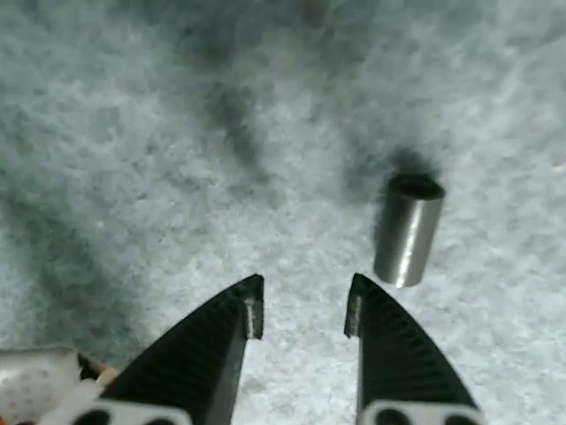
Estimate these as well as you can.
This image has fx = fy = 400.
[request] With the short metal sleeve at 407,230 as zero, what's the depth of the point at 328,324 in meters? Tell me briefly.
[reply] It's 0.039 m deeper.
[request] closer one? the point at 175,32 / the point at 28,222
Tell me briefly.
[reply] The point at 175,32 is in front.
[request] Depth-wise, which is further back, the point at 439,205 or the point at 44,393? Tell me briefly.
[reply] The point at 44,393 is more distant.
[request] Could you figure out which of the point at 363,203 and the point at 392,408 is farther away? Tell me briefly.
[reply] The point at 363,203, by depth.
